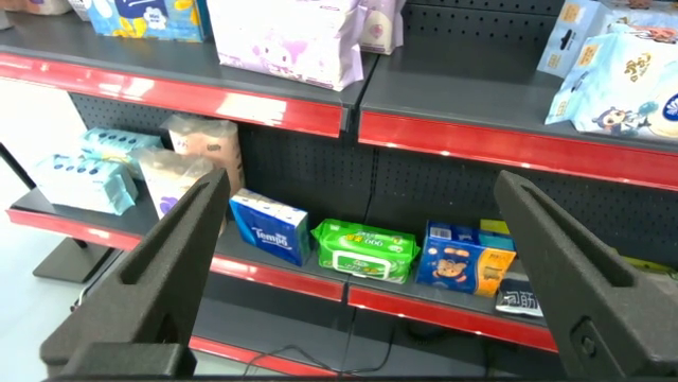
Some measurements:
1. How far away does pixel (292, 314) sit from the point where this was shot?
0.962 m.
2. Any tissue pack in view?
Yes.
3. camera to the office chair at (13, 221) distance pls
Not visible.
